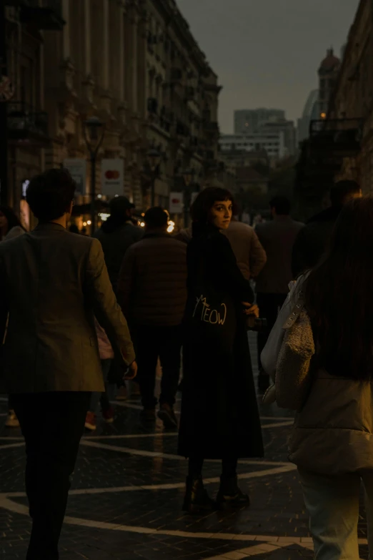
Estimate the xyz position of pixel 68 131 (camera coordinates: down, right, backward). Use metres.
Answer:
(-5.61, -4.46, -44.25)

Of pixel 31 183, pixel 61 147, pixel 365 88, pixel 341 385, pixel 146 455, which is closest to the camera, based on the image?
pixel 341 385

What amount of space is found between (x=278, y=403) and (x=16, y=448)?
5.45m

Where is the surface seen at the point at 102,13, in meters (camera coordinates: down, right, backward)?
(-12.39, -3.91, -54.41)

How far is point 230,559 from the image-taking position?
6.11m

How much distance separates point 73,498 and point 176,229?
53.4 ft

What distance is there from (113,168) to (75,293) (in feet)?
89.6

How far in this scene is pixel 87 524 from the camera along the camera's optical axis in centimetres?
693

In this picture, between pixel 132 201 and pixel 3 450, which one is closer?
pixel 3 450

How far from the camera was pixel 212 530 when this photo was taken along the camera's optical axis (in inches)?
267

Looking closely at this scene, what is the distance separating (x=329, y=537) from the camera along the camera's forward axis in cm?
428

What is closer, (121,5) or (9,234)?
(9,234)

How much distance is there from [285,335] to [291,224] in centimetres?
882

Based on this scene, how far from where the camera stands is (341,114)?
257 feet

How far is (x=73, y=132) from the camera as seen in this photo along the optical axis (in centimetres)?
4528

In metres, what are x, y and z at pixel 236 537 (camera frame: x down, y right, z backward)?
(1.45, 0.28, -6.59)

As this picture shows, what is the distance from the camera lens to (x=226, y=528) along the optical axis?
6.82 metres

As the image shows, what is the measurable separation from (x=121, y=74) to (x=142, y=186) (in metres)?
8.68

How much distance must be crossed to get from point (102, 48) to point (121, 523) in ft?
162

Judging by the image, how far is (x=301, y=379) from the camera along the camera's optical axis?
426 centimetres

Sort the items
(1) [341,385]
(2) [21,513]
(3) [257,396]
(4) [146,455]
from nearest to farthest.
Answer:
(1) [341,385] → (2) [21,513] → (4) [146,455] → (3) [257,396]

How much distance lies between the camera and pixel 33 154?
3959 cm

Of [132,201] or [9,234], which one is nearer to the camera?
[9,234]
